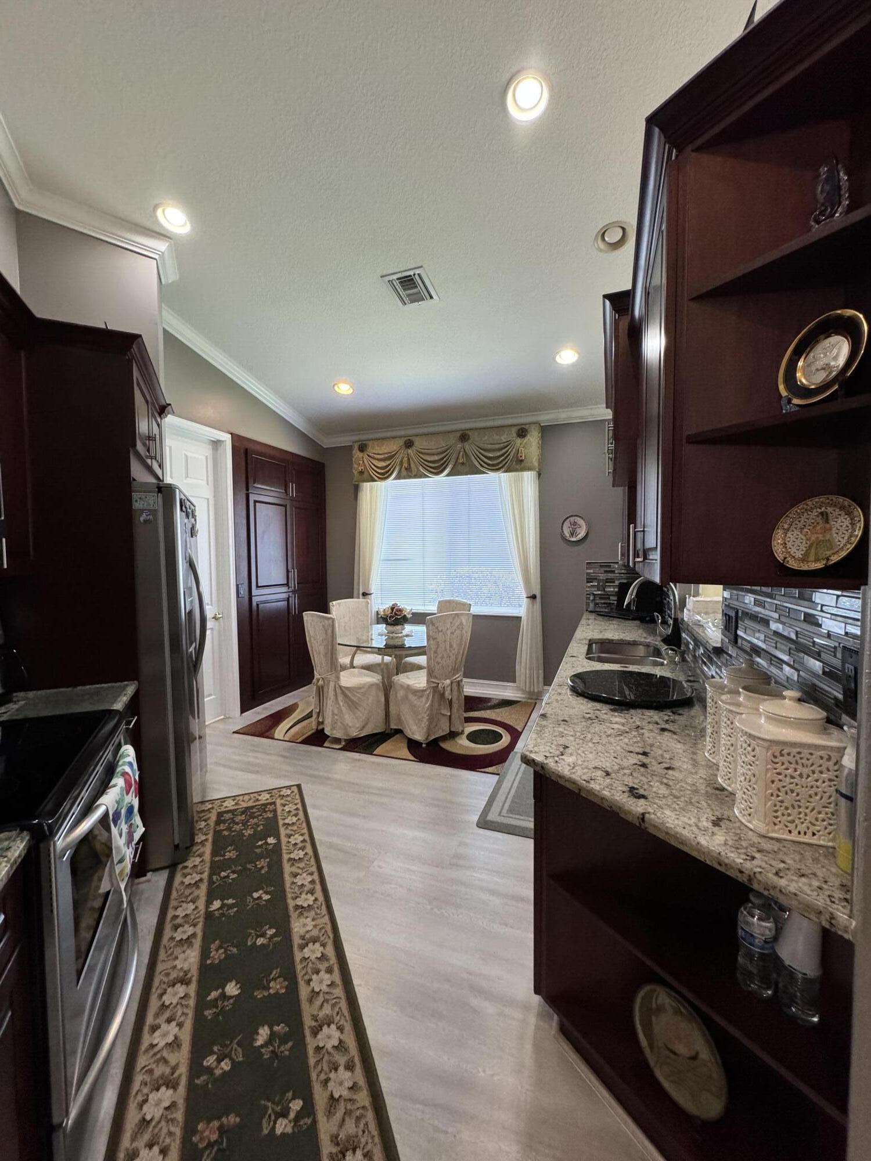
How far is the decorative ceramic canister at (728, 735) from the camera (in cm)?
103.3
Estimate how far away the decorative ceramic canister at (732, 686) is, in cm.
116.9
